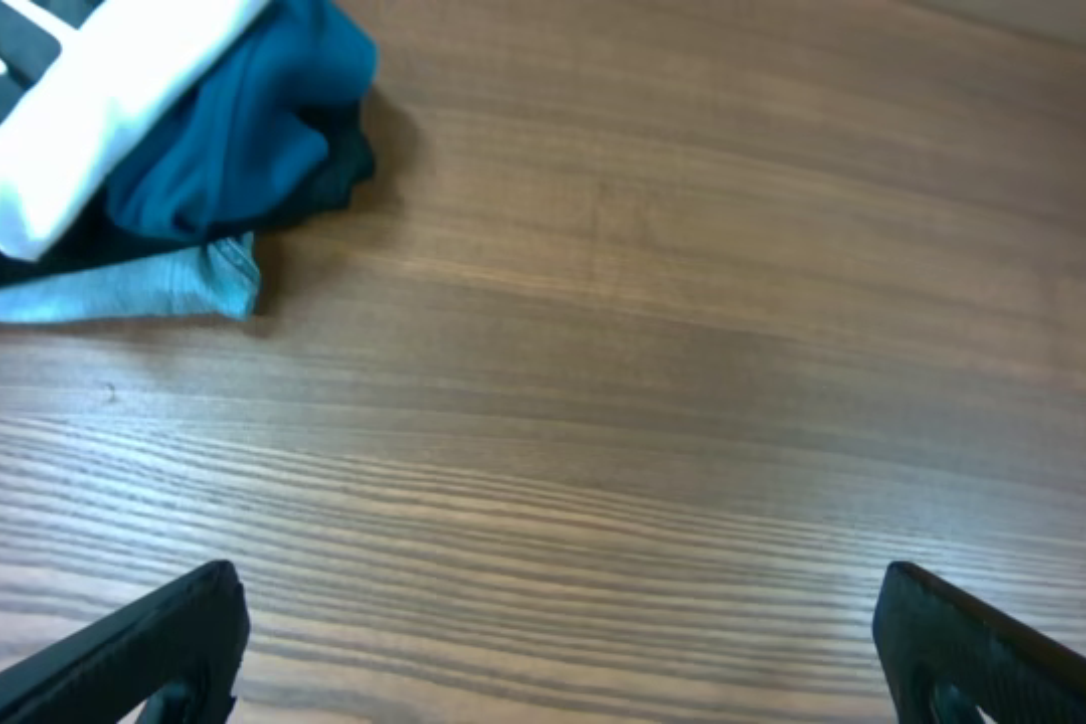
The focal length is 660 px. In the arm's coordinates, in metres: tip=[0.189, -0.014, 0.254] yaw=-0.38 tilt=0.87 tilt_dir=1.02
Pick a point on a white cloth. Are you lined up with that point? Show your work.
White cloth: at (13, 177)
Spot straight below the gripper: (461, 622)
Error right in the picture ≈ -0.205 m
Error up in the picture ≈ 0.168 m
Picture right, in the arm's axes = (cos(yaw), sin(yaw)) = (cos(-0.38), sin(-0.38)) = (0.929, -0.371)
Picture up, in the arm's axes = (-sin(yaw), cos(yaw)) = (0.371, 0.929)
Move = error right * picture right + error up * picture up = -0.205 * (0.929, -0.371) + 0.168 * (0.371, 0.929) = (-0.128, 0.232) m
New position = tip + move = (0.189, -0.014) + (-0.128, 0.232) = (0.061, 0.218) m
Length of the move = sqrt((-0.128)^2 + 0.232^2) = 0.265 m
Lined up (within 0.02 m)? 0.265 >= 0.02, so no
